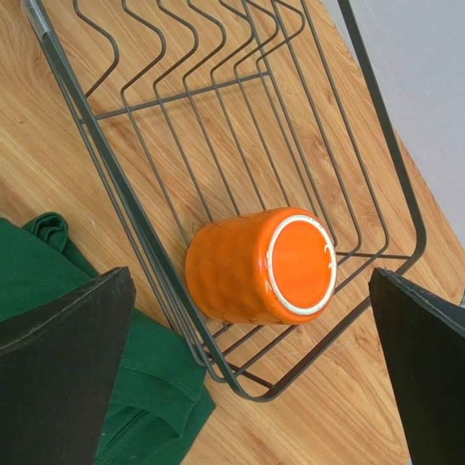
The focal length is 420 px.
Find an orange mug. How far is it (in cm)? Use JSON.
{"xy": [261, 267], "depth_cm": 26.9}
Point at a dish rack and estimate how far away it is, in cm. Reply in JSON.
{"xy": [267, 34], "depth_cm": 45.1}
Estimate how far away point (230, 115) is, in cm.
40.6
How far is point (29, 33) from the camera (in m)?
0.298
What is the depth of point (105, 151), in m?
0.221
